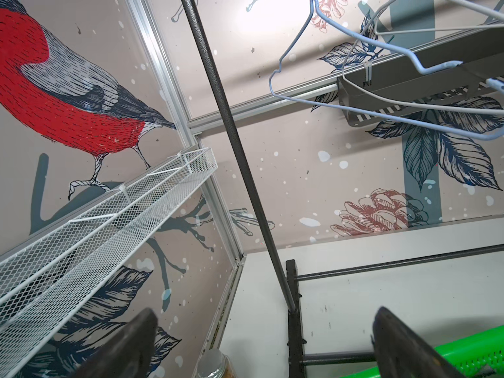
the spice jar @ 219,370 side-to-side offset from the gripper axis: left: 6.6 cm
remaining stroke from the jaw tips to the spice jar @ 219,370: 11.8 cm
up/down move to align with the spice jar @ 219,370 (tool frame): down: 28.3 cm
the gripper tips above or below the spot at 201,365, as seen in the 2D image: above
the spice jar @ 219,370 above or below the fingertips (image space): below
